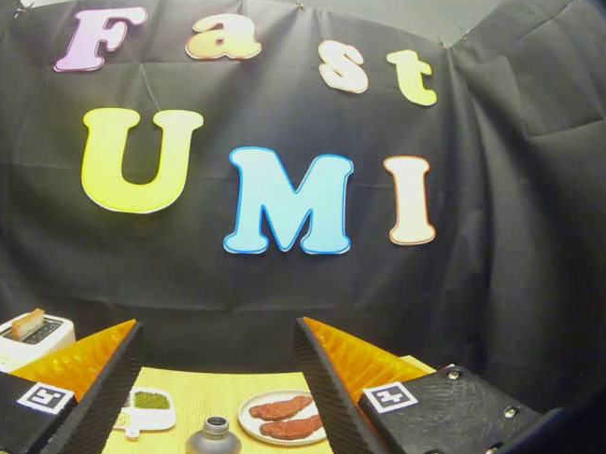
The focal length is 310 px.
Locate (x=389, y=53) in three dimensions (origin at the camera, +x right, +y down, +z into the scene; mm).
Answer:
(372, -706, 936)

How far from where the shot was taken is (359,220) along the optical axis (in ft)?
2.695

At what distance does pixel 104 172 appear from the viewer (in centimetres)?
61.1

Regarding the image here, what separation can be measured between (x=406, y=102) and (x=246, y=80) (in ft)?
1.787

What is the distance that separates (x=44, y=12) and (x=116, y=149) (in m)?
0.790

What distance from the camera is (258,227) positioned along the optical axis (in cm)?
72.8

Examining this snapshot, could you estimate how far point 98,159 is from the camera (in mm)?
606

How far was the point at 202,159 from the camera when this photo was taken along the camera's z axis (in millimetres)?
695

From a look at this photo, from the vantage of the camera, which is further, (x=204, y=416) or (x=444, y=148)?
(x=444, y=148)

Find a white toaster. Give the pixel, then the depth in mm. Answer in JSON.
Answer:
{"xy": [29, 346], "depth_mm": 309}

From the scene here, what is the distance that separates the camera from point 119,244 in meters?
0.623

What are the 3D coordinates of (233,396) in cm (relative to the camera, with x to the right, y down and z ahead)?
(-11.8, 42.4, 55.5)

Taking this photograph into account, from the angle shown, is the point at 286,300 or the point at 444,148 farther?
the point at 444,148

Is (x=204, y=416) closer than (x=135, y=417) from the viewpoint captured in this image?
No

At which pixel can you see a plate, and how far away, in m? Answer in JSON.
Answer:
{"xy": [285, 418], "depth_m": 0.471}

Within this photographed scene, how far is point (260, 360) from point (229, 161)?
1.925 feet

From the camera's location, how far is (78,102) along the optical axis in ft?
1.930

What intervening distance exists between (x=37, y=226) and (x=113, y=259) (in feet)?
0.765

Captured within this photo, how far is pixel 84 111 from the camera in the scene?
595mm
